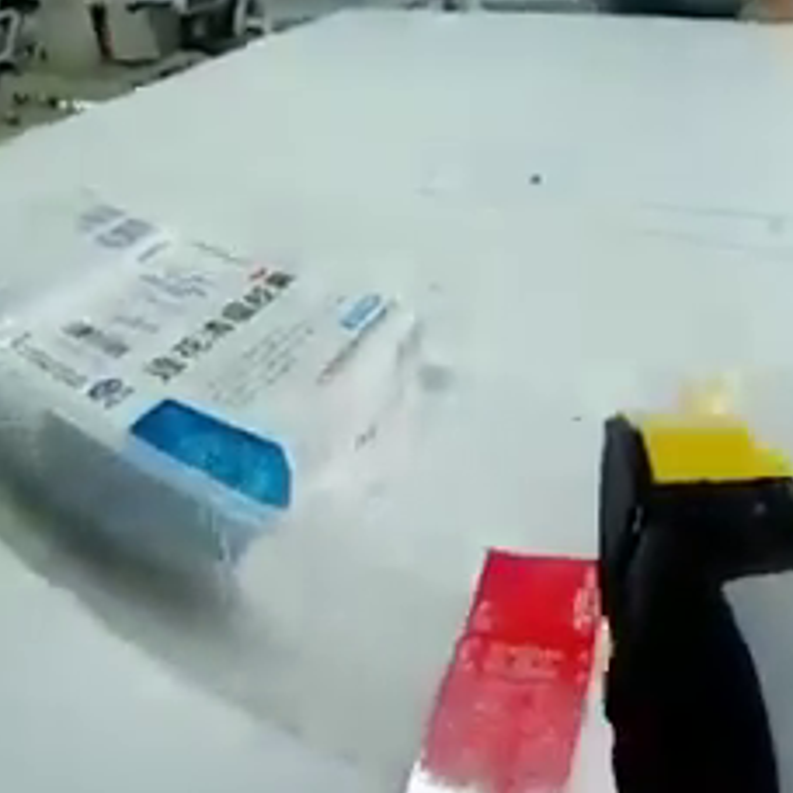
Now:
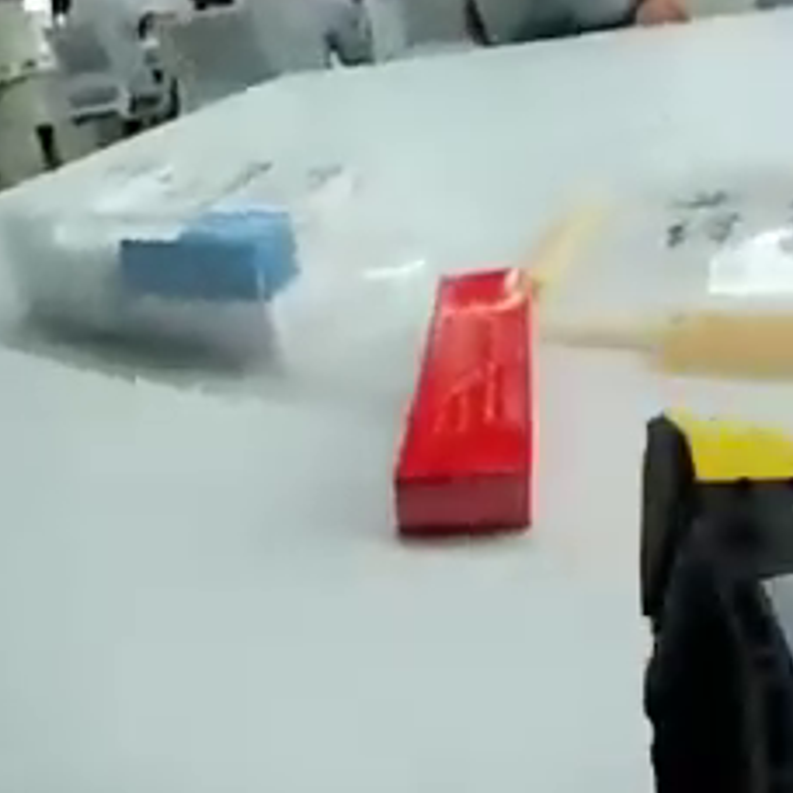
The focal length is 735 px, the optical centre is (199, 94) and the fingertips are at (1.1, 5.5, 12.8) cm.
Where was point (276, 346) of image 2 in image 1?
[242, 605]
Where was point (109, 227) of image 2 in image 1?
[37, 384]
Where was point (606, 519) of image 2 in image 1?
out of view
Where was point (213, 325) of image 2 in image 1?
[161, 549]
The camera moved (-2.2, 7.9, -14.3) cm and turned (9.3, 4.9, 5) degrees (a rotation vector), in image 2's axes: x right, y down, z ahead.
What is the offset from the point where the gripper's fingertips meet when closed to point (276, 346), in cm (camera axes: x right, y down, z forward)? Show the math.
In image 1: (242, 605)
Lens distortion: too large to triangulate
Depth by eye ≈ 31.4 cm
Right of the camera ≈ 3.4 cm
Down from the camera ≈ 11.2 cm
Offset = (right, down, depth) - fingertips = (3.4, 11.2, 31.4) - (1.1, 5.5, 12.8) = (2.3, 5.7, 18.6) cm
Between the fingers? no
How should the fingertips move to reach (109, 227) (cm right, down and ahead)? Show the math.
In image 1: (37, 384)
Lens distortion: large, but it mostly cancels out here
Corrected for the turn = (37, 384) rotated by (-9.3, -4.9, -5) degrees = (-13, 559)
Parallax in y = 559 - 227 = 332 px
Pixels from centre = 559 - 94 = 465 px
Depth = (focal length · move down - pixels from centre · move ahead) / parallax = (735 · 7.9 - 465 · (-14.3)) / 332 = (5806.5 - (-6649.5)) / 332 = 12456 / 332 = 37.5 cm
Right of the camera = (x - centre x) · depth / focal length = (109 - 199) · 37.5 / 735 = -4.6 cm
Down from the camera = (y - centre y) · depth / focal length = (227 - 94) · 37.5 / 735 = 6.8 cm
Offset = (right, down, depth) - fingertips = (-4.6, 6.8, 37.5) - (1.1, 5.5, 12.8) = (-5.7, 1.3, 24.7) cm
Between the fingers? no
